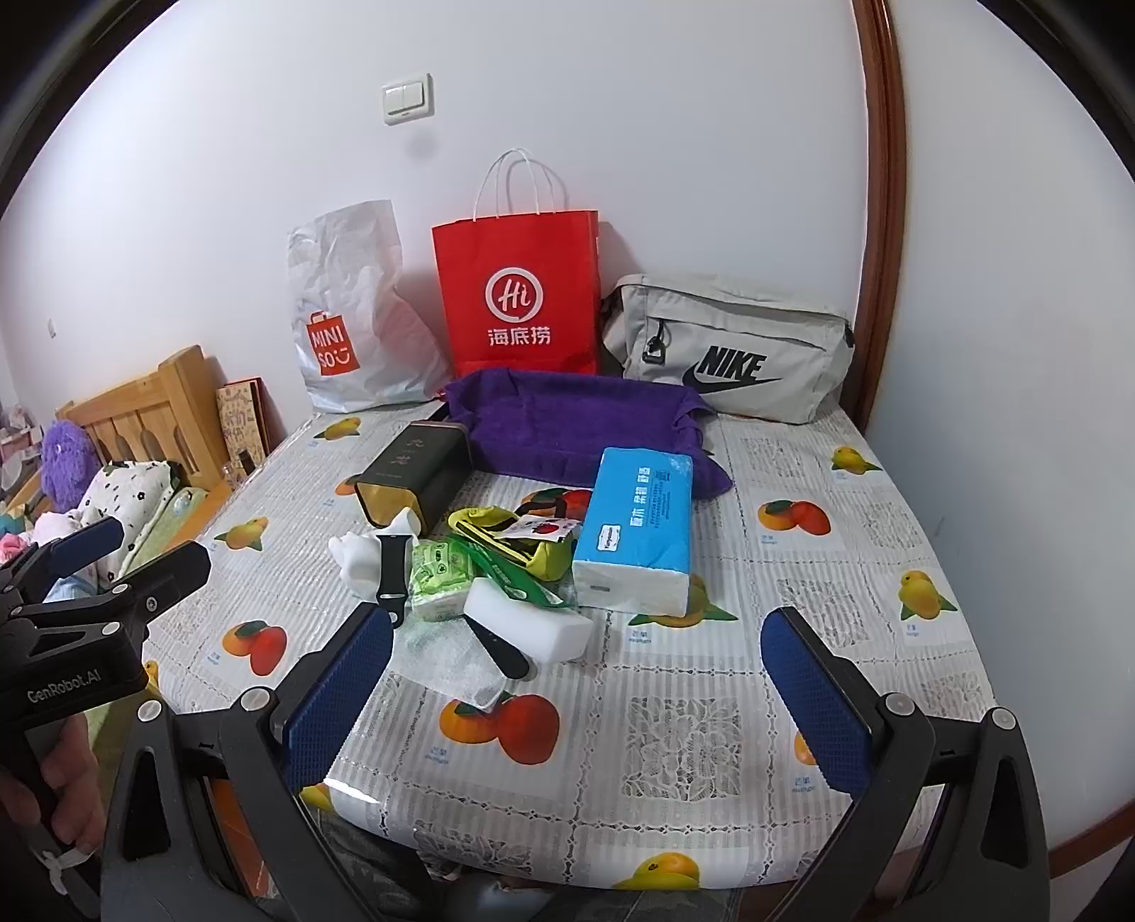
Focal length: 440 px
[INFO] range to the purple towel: 23 inches
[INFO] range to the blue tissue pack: 13 inches
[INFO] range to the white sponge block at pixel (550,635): 11 inches
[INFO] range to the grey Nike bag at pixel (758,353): 22 inches
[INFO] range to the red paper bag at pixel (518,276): 23 inches
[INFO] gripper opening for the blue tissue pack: 3 inches
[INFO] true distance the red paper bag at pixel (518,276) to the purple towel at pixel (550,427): 9 inches
